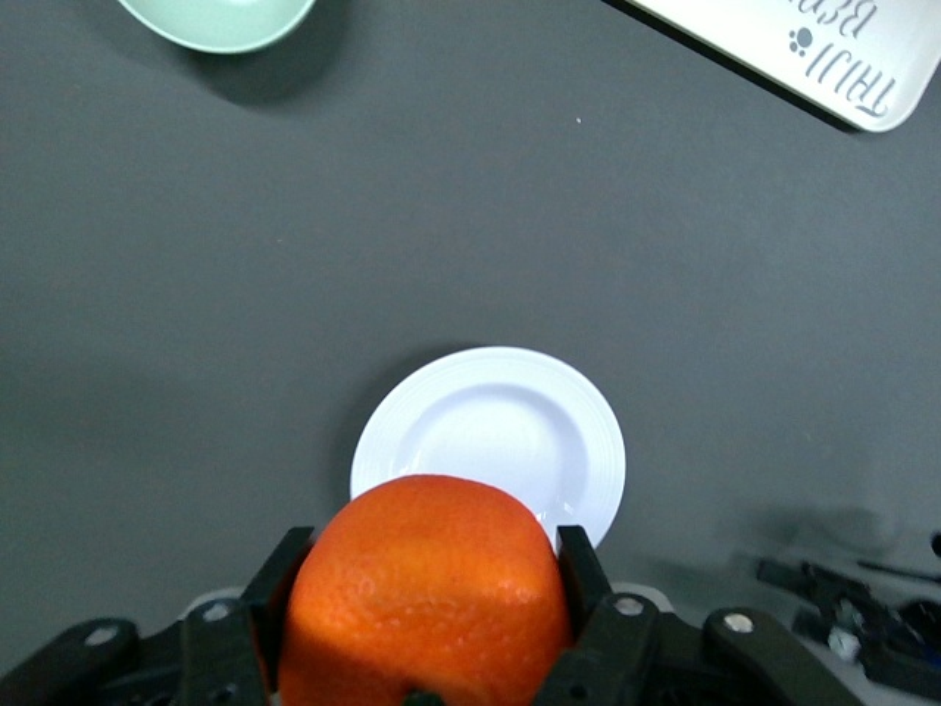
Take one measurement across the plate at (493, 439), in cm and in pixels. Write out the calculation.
Real size ≈ 20.5 cm
Opposite edges: (375, 409), (625, 467)
Size in pixels = sqrt((625 - 375)^2 + (467 - 409)^2) = 257 px
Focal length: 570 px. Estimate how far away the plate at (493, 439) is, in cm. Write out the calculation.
Depth = focal length * real size / size in pixels = 570 * 20.5 / 257 = 45.5 cm
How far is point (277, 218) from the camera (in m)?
0.41
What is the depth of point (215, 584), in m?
0.47
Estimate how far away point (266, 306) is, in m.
0.42
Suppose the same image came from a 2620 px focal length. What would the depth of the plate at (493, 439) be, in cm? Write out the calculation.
Depth = focal length * real size / size in pixels = 2620 * 20.5 / 257 = 209.0 cm
